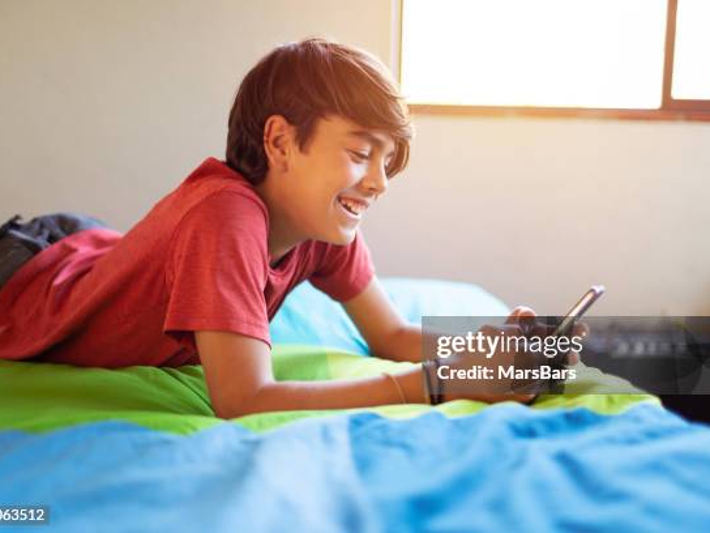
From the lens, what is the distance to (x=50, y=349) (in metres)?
1.12

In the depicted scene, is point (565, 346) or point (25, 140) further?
point (25, 140)

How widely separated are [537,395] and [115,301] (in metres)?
0.60

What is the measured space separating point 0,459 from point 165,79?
162 cm

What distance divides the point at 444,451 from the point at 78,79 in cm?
185

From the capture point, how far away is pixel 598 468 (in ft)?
2.01

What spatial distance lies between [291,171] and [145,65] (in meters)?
1.27

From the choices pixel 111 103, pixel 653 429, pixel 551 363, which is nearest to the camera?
pixel 653 429

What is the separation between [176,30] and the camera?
6.89 ft

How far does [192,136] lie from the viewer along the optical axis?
214 centimetres

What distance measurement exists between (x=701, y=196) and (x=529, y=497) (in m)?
1.84

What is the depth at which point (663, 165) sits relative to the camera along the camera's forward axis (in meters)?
2.13

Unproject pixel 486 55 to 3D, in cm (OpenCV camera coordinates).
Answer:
(40, -64, 219)

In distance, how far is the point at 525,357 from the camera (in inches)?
35.4

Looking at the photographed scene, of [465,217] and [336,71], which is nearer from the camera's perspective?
[336,71]

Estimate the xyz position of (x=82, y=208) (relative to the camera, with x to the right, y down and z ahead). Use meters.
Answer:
(-0.82, -0.18, 2.17)

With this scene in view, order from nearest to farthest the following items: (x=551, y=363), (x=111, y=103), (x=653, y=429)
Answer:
(x=653, y=429) → (x=551, y=363) → (x=111, y=103)

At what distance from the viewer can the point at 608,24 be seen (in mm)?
2158

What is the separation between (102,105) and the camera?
2133 millimetres

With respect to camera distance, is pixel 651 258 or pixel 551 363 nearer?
pixel 551 363

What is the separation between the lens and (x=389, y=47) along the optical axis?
2.10 metres

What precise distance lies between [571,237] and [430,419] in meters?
1.53

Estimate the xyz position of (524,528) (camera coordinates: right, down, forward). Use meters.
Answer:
(0.12, 0.19, 0.52)
